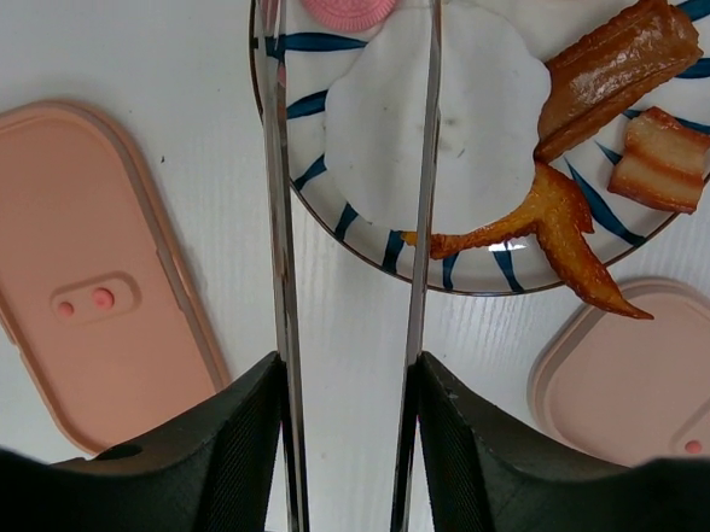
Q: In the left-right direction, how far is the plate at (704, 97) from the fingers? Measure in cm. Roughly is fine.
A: right by 15 centimeters
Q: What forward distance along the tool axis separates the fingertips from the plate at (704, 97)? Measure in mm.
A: approximately 106 millimeters
